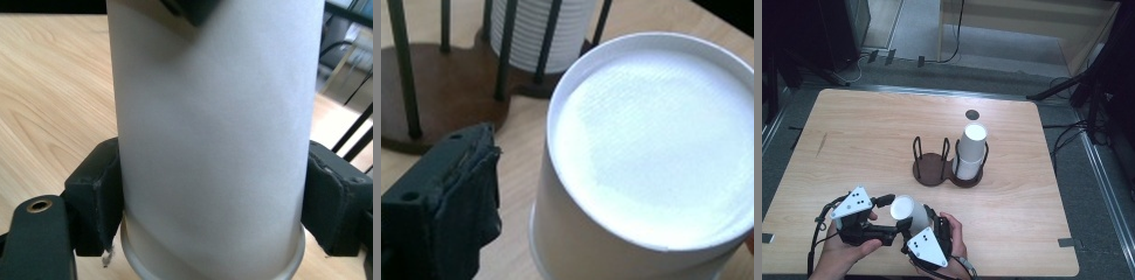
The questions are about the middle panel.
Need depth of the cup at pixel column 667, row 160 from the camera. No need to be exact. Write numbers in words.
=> ninety-one millimetres
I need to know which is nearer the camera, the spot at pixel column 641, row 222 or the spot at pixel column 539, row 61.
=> the spot at pixel column 641, row 222
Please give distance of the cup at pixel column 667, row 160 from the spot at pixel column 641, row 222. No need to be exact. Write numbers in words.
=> twenty millimetres
